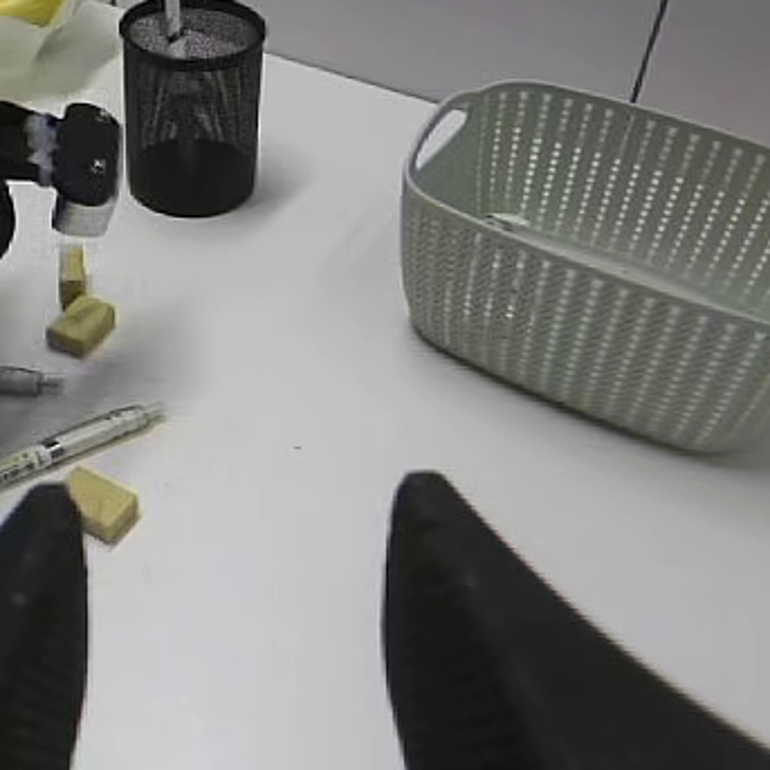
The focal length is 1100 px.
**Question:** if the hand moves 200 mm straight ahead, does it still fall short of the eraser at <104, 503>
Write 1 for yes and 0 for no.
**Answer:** 1

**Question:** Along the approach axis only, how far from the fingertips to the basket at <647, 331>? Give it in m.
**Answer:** About 0.320 m, forward only.

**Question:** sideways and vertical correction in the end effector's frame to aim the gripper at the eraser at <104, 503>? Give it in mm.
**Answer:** The gripper should go 52 mm left and 180 mm down.

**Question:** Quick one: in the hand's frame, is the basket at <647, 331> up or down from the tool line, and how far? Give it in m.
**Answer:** It's 0.119 m down in the gripper's frame.

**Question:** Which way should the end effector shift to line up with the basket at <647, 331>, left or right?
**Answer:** Right.

